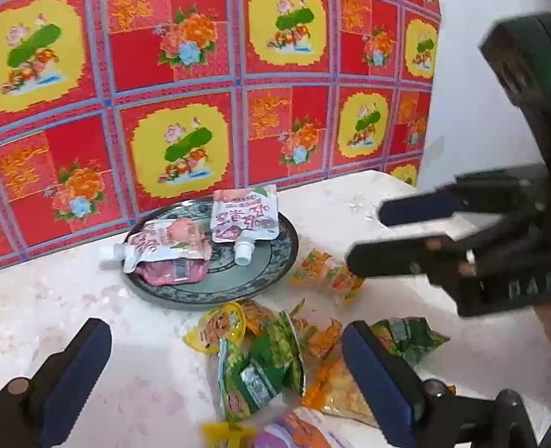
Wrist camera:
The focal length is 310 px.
does the spot at x=340, y=119 sit closer to the lens than the spot at x=166, y=277 does no
I want to know how far the spot at x=416, y=196 is from the camera. In m, please. Answer in a sentence. The depth is 0.183 metres.
Okay, the spot at x=319, y=275 versus the spot at x=378, y=257: which one's closer to the camera? Tell me briefly. Should be the spot at x=378, y=257.
What's the distance to the spot at x=136, y=419 from the camera position in m? Tell me briefly. 0.153 metres from the camera.
For this image, determine the depth of the spot at x=283, y=275. In m, please. Tell me briefly. Roughly 0.258 metres.
How far is the spot at x=319, y=275 from the spot at x=340, y=119 in m? Tell me briefly. roughly 0.270 metres
